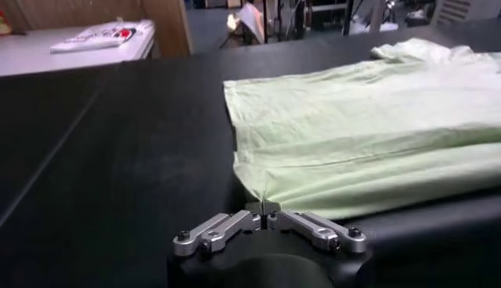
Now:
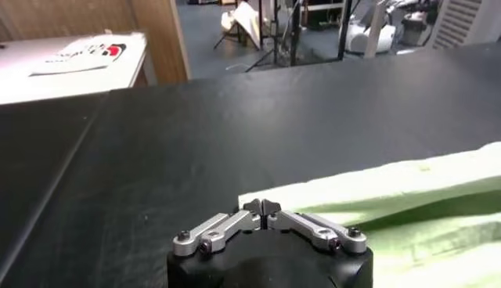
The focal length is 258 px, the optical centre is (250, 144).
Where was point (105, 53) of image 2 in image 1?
[117, 35]
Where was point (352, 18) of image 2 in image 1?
[355, 18]
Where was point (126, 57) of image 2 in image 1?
[136, 38]
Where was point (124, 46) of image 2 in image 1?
[134, 30]
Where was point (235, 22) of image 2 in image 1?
[240, 22]
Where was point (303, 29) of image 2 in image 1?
[307, 29]
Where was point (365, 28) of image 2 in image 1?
[366, 25]
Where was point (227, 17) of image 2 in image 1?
[232, 18]
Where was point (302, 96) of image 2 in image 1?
[294, 62]
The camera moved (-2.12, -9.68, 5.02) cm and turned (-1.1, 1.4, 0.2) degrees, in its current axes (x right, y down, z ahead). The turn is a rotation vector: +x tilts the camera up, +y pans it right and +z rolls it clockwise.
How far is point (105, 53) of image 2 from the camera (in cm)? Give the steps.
In image 1: (117, 35)
Lens distortion: small
With the camera's turn undone = (117, 35) rotated by (1.1, -1.4, -0.2) degrees = (107, 28)
Disparity in y = 28 - 53 = -25 px
Pixels from centre = 28 - 144 = -116 px
Depth = (focal length · move down - pixels from centre · move ahead) / disparity = (258 · (-9.68) - (-116) · 5.02) / (-25) = (-2497.44 - (-582.32)) / (-25) = -1915.12 / (-25) = 76.6 cm
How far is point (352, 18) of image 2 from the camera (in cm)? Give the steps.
In image 1: (355, 18)
Lens distortion: small
With the camera's turn undone = (355, 18) rotated by (1.1, -1.4, -0.2) degrees = (348, 13)
Disparity in y = 13 - 18 = -5 px, too small to triangulate
Depth by eye ≈ 314.1 cm
